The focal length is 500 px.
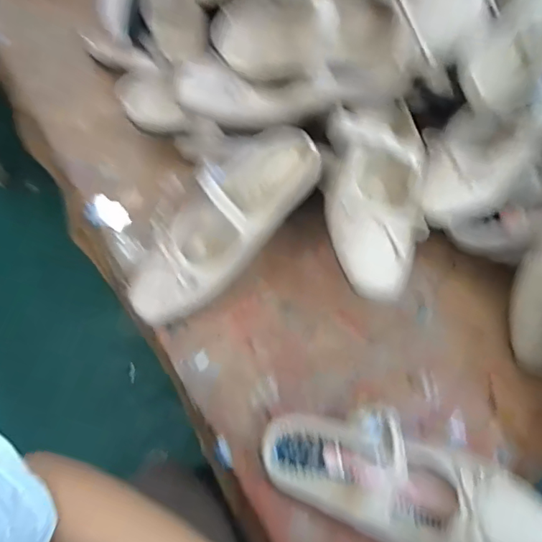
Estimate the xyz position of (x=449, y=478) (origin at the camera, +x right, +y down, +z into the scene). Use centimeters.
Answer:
(14.7, 17.2, 42.0)

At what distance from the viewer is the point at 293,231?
541mm

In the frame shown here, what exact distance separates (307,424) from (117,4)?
0.516m

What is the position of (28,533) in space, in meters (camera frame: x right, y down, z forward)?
(-0.140, 0.152, 0.286)

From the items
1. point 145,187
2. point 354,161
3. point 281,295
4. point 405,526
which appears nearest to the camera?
point 405,526

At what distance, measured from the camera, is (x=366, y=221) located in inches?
17.69

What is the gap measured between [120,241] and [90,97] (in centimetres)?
23.2

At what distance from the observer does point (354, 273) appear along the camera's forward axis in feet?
1.462

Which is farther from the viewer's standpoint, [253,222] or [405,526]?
[253,222]

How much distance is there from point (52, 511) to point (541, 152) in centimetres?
51.5

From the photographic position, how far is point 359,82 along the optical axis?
50.7 cm

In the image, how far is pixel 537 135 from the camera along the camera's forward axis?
483 mm

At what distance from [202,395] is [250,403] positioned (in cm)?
4.9

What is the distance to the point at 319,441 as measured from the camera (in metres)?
0.470

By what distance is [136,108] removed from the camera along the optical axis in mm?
543

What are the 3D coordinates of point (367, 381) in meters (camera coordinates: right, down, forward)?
(0.097, 0.111, 0.505)

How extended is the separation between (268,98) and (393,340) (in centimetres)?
27.6

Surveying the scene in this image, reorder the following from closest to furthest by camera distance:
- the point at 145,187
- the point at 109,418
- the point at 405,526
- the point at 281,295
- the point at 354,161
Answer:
the point at 405,526
the point at 354,161
the point at 281,295
the point at 145,187
the point at 109,418

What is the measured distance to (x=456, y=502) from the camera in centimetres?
41.7

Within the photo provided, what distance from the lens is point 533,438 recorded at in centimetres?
47.4

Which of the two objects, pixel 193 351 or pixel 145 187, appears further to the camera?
pixel 145 187

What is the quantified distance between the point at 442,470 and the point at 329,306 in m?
0.185
